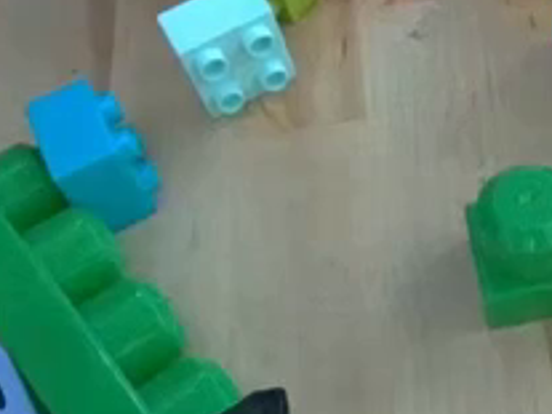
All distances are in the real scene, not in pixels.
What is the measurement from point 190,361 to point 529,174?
0.099m

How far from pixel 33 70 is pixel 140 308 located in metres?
0.130

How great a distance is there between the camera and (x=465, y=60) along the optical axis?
289 mm

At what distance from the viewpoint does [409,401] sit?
0.230 m

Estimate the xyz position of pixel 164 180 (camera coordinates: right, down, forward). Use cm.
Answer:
(-3.4, -0.8, 29.4)

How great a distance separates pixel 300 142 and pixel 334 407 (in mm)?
92

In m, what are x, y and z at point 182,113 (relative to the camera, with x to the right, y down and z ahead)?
(-0.029, -0.030, 0.308)

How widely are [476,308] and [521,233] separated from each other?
0.039m

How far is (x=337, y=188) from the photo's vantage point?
0.275m

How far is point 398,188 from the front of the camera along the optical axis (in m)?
0.268

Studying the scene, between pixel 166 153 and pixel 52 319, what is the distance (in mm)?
81

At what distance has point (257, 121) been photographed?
0.975 ft

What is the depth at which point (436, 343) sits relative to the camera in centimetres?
23.7

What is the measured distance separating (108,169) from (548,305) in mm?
131

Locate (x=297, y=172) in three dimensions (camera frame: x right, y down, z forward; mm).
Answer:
(8, -11, 282)

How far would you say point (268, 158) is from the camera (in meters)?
0.288

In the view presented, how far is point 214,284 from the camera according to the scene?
0.268 meters

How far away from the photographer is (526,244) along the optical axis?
20.6 centimetres
